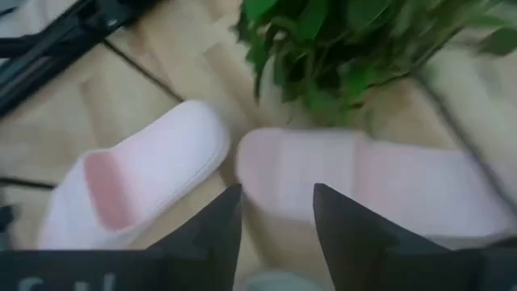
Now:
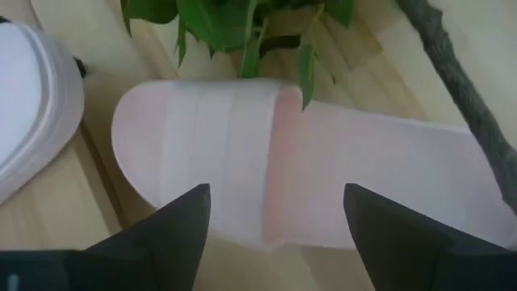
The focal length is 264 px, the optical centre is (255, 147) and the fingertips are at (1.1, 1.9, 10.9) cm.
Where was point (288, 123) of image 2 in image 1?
[360, 155]
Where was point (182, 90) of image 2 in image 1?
[288, 136]
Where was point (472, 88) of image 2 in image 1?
[471, 136]
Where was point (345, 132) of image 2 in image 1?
[397, 159]
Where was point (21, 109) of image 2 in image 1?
[203, 148]
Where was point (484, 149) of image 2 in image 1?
[484, 172]
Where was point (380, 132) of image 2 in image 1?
[419, 159]
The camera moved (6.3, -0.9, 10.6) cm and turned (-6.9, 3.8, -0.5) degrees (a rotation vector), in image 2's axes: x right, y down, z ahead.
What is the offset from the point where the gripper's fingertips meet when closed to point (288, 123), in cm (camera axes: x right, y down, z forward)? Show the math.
In image 1: (360, 155)
Lens distortion: small
Corrected for the turn = (360, 155) rotated by (6.9, -3.8, 0.5) degrees = (341, 124)
Shift in x = 341 − 288 = 53 px
Pixels from centre = 341 − 255 = 86 px
Depth = (focal length × move right − pixels from centre × move ahead) / shift = (264 × 6.3 − 86 × 10.6) / 53 = (1663.2 − 911.6) / 53 = 751.6 / 53 = 14.2 cm
Right of the camera = (x − centre x) × depth / focal length = (288 − 255) × 14.2 / 264 = 1.8 cm
Down from the camera = (y − centre y) × depth / focal length = (123 − 147) × 14.2 / 264 = -1.3 cm
Offset = (right, down, depth) − fingertips = (1.8, -1.3, 14.2) − (1.1, 1.9, 10.9) = (0.7, -3.2, 3.3) cm
Would closing now pinch that exact spot? no
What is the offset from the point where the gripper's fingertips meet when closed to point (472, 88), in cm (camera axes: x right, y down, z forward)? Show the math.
In image 1: (471, 136)
Lens distortion: small, but the shift is too small to rely on once the turn is undone
Depth ≈ 10.6 cm
Right of the camera = (x − centre x) × depth / focal length = (472 − 255) × 10.6 / 264 = 8.7 cm
Down from the camera = (y − centre y) × depth / focal length = (88 − 147) × 10.6 / 264 = -2.4 cm
Offset = (right, down, depth) − fingertips = (8.7, -2.4, 10.6) − (1.1, 1.9, 10.9) = (7.6, -4.3, -0.3) cm
Would closing now pinch that exact spot? no
